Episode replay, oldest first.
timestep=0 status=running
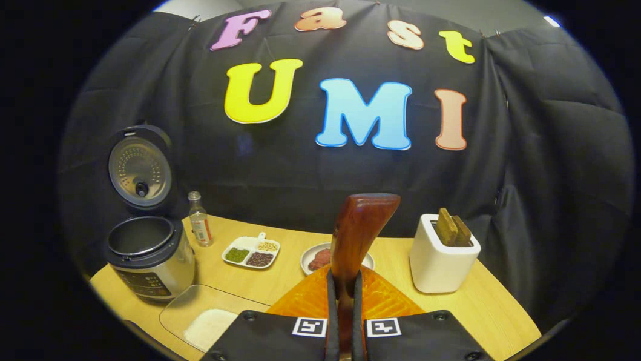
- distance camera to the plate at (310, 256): 52.5 cm
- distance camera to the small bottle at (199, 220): 51.2 cm
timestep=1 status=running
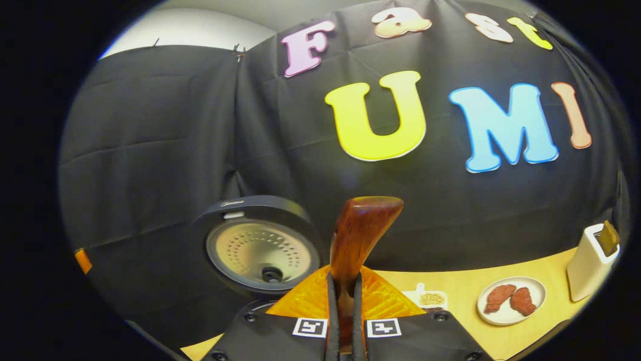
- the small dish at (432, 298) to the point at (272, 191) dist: 75.3 cm
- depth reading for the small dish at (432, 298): 36.0 cm
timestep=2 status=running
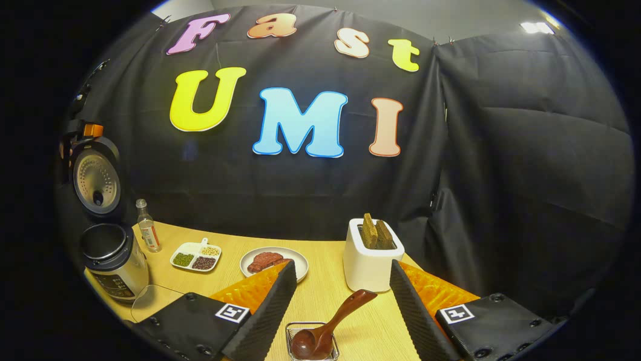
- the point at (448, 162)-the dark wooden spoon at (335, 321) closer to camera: the dark wooden spoon at (335, 321)
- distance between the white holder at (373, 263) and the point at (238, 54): 100.3 cm
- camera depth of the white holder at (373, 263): 38.7 cm
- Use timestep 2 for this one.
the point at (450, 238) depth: 73.1 cm
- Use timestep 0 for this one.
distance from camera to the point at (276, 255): 53.2 cm
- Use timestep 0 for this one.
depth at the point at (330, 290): 9.8 cm
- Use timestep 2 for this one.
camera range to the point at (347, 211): 80.7 cm
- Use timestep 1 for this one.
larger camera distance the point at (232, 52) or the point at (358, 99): the point at (232, 52)
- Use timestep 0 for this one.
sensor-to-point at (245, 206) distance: 78.8 cm
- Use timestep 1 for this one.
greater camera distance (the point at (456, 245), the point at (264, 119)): the point at (264, 119)
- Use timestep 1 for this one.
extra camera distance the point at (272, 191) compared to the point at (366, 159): 21.1 cm
